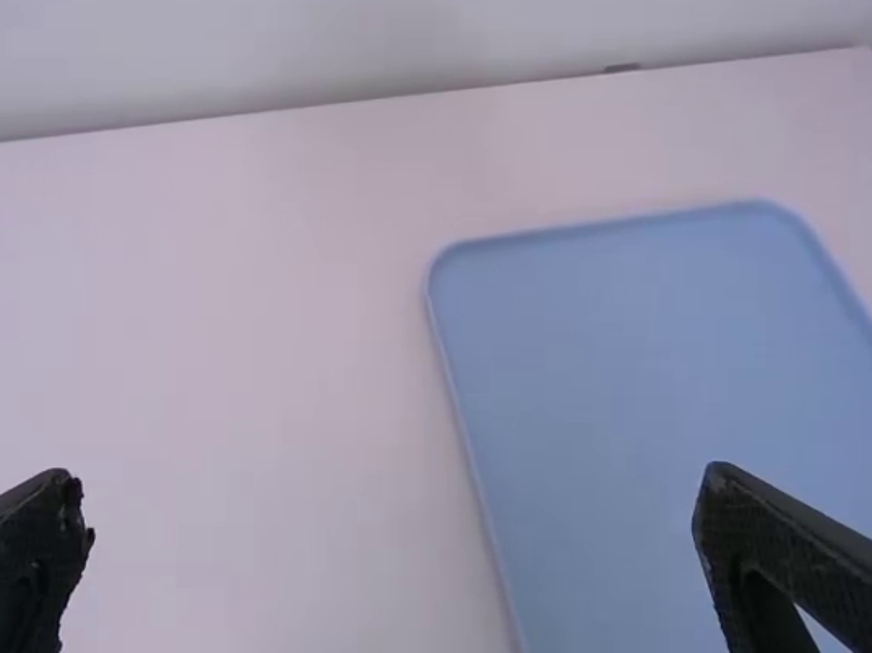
How far left or right of the fingertips is the blue tray at pixel (627,353)? right by 142 millimeters
Tell me the distance between the camera and the blue tray at pixel (627,353). 378 millimeters
